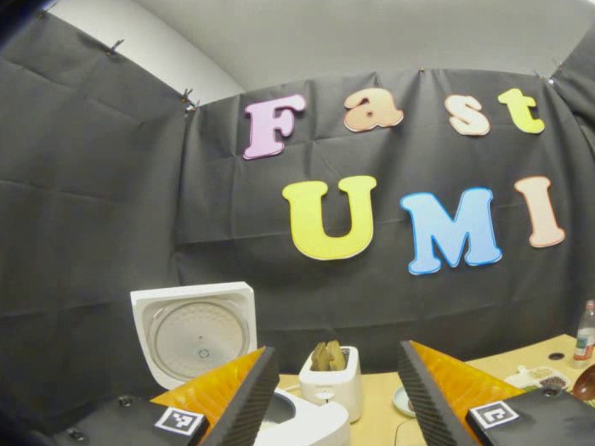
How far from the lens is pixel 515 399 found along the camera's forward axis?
0.171ft

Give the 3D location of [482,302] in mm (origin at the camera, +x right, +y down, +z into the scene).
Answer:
(636, 315, 748)

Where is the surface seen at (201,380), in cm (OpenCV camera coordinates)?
(-4.8, 8.2, 10.1)

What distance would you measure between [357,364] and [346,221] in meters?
0.569

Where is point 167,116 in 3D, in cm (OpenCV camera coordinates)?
(-71.4, -64.3, 124.5)

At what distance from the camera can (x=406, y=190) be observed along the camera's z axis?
3.052 ft

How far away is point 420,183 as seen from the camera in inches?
36.18

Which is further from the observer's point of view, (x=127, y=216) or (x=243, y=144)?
(x=243, y=144)

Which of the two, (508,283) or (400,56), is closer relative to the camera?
(508,283)

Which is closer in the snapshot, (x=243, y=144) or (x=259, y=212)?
(x=259, y=212)

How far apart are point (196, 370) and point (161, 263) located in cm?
72.4

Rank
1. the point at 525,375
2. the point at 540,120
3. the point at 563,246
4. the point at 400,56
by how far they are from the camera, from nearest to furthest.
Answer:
the point at 525,375
the point at 563,246
the point at 540,120
the point at 400,56

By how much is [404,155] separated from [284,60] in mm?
2461

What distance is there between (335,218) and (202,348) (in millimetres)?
681

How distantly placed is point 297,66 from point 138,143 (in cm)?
239.0

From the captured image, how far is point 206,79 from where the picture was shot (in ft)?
8.095

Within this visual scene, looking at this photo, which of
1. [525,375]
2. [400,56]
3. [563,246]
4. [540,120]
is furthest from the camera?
[400,56]

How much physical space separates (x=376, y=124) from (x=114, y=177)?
110.0cm

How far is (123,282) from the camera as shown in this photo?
2.874 feet

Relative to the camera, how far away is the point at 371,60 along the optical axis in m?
2.366

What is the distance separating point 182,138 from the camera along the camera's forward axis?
4.447 ft

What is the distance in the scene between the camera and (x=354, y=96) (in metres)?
1.096

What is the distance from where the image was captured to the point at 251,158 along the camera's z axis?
3.907ft
